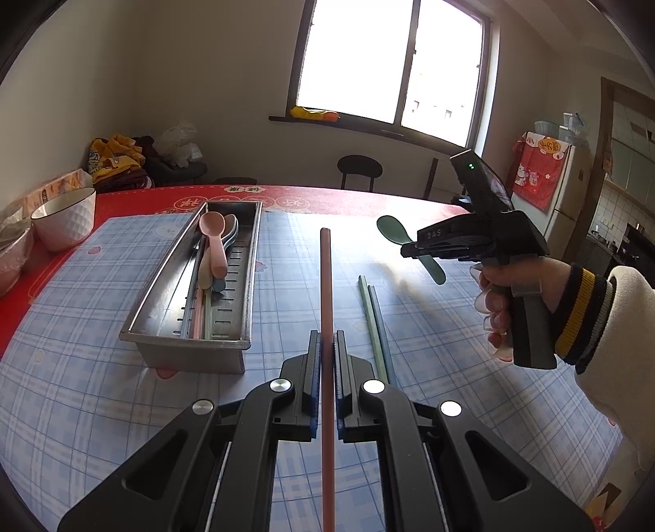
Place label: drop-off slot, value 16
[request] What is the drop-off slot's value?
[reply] The drop-off slot's value is 16.
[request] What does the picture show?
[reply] A black gripper holds a long reddish-brown stick over a table with a metal tray of utensils, while a hand on the right holds a black device near a green spoon.
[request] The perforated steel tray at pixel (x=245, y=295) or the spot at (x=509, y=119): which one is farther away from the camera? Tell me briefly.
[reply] The spot at (x=509, y=119) is farther.
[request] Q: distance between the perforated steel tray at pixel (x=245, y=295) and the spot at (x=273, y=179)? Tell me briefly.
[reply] Around 121.2 cm, point to point.
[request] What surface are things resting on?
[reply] A blue plaid tablecloth
